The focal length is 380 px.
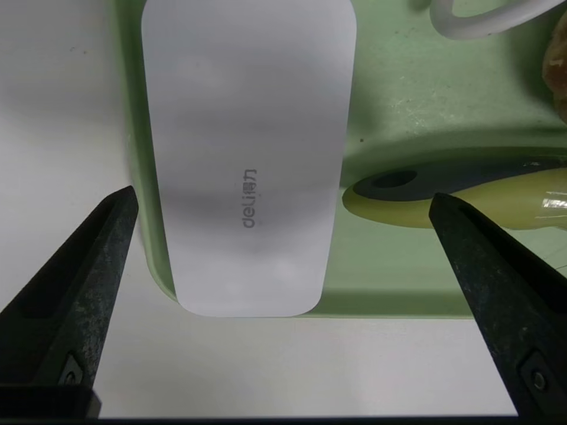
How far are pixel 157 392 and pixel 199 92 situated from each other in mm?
201

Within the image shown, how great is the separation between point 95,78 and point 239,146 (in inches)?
2.50

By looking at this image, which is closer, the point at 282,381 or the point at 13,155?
the point at 13,155

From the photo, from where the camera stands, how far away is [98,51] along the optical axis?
0.424ft

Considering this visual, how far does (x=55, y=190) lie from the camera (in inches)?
6.16

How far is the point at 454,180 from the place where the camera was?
0.472 feet

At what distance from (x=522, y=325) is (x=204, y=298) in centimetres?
11.2

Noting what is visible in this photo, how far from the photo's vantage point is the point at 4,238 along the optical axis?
0.547 feet

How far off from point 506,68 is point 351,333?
5.76 inches

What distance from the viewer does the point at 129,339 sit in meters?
0.207

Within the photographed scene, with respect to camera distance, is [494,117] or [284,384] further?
[284,384]

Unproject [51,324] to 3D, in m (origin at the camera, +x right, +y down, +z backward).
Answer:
(-0.044, 0.021, -0.068)

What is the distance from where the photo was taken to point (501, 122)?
15.4 cm

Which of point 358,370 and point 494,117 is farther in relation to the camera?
point 358,370

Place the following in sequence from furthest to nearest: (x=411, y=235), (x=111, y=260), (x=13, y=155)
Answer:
(x=411, y=235) → (x=13, y=155) → (x=111, y=260)

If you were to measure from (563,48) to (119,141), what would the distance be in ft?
0.506

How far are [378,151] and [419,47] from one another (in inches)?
1.56

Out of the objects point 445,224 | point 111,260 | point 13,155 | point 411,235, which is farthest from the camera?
point 411,235

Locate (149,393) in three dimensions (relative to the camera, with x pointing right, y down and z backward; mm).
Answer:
(-86, 116, -235)

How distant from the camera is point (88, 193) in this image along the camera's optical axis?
158mm

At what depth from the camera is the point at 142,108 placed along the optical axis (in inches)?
5.45

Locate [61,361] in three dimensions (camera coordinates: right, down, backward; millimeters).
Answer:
(-42, 28, -68)

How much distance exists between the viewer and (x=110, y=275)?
0.319 ft
